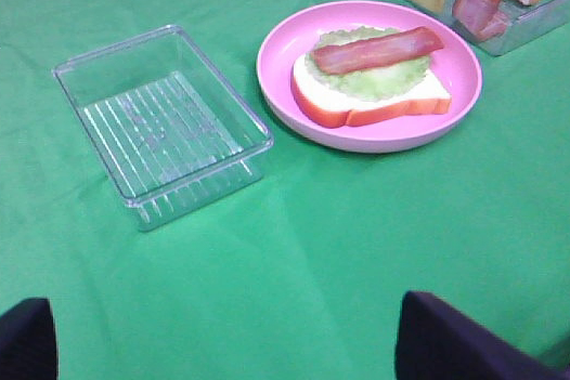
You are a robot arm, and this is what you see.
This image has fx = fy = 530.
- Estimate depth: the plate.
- 57.3 cm
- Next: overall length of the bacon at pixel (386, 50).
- 12.7 cm
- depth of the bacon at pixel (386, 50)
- 53.1 cm
